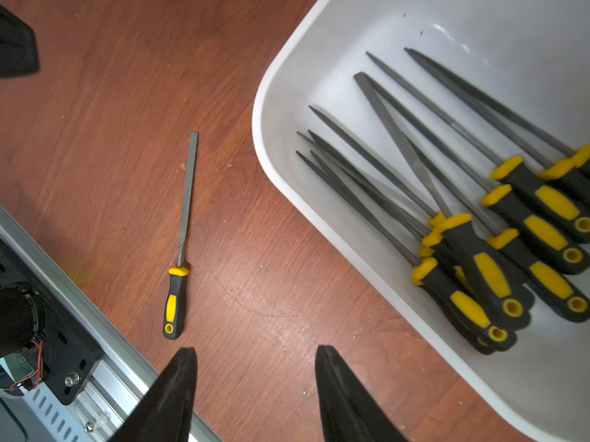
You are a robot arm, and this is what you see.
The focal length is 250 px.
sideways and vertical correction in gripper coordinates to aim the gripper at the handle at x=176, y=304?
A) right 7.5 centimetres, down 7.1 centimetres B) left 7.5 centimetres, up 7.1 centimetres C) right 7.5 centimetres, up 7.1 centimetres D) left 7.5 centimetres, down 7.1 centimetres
D
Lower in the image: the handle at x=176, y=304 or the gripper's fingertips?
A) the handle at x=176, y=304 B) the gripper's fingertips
B
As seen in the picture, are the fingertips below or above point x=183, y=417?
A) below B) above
B
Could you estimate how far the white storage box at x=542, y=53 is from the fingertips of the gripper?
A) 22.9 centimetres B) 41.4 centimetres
A
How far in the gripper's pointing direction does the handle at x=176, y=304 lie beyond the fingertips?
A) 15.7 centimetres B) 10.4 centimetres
B
